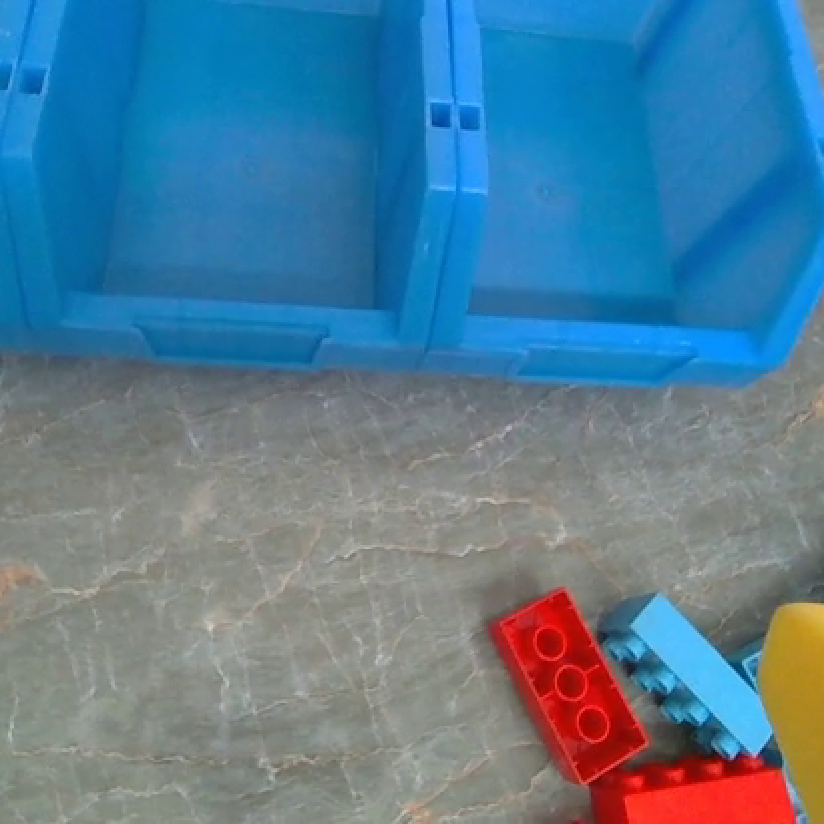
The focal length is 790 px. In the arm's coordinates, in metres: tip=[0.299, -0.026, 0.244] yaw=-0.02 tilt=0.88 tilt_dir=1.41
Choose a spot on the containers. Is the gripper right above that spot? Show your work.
Containers: pixel (436, 130)
Spot straight below the gripper: (279, 676)
Gap right in the picture ≈ 0.043 m
Gap up in the picture ≈ 0.178 m
Picture right, in the arm's axes = (cos(yaw), sin(yaw)) = (cos(-0.02), sin(-0.02)) = (1.000, -0.020)
Picture up, in the arm's axes = (-sin(yaw), cos(yaw)) = (0.020, 1.000)
Move = gap right × picture right + gap up × picture up = 0.043 × (1.000, -0.020) + 0.178 × (0.020, 1.000) = (0.047, 0.177) m
Target = tip + move = (0.299, -0.026) + (0.047, 0.177) = (0.346, 0.151) m
Distance to move = √(0.047² + 0.177²) = 0.183 m
Lined up (within 0.02 m)? 0.183 ≥ 0.02, so no
